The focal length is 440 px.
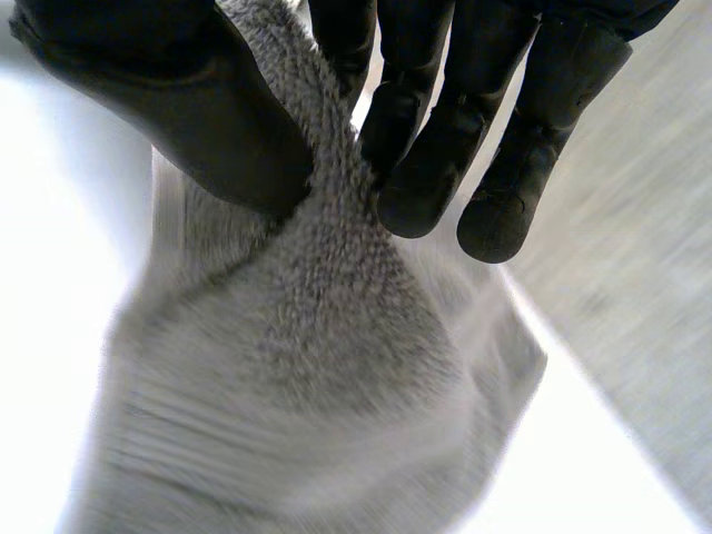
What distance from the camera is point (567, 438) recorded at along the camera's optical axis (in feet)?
1.556

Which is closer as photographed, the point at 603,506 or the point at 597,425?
the point at 603,506

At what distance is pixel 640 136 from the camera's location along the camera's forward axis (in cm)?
50.4

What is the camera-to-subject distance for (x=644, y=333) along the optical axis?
0.508m

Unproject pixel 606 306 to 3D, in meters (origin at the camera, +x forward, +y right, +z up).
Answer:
(0.534, 0.313, -0.053)

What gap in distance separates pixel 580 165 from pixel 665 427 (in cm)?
32.5

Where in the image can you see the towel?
(324,368)

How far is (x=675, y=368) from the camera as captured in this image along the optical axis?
48.9cm

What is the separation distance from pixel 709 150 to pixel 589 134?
0.403 ft

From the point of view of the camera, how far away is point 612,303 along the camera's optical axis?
0.529 meters

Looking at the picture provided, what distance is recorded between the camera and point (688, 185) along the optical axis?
47.6cm

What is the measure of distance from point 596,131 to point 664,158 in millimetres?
81

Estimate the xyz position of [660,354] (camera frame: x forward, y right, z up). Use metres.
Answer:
(0.499, 0.354, -0.105)

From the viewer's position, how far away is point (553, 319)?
1.894 feet

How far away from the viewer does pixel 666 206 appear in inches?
19.26

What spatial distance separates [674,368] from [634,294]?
0.299ft
